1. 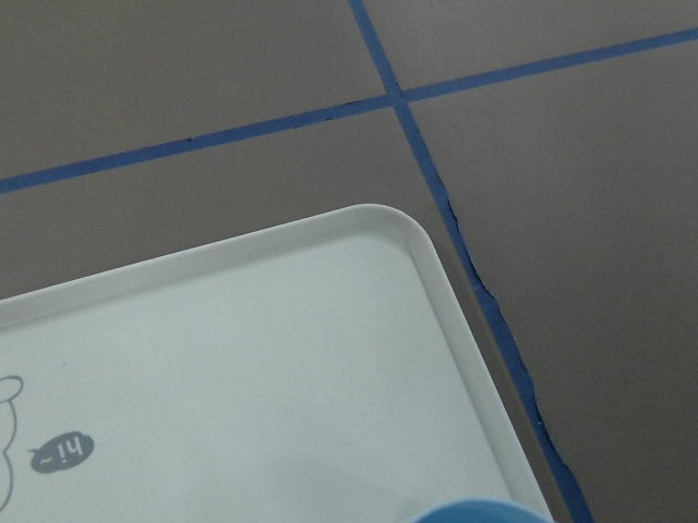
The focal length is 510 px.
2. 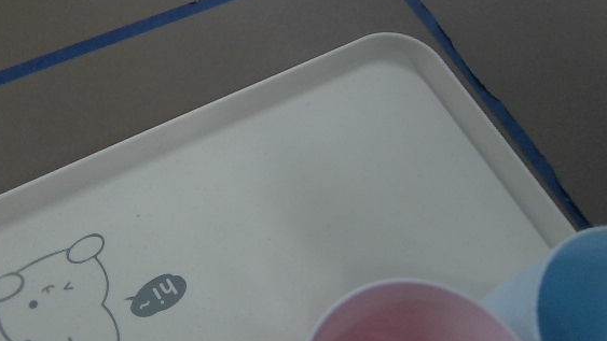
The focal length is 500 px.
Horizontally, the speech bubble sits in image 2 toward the left.
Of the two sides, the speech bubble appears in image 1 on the left.
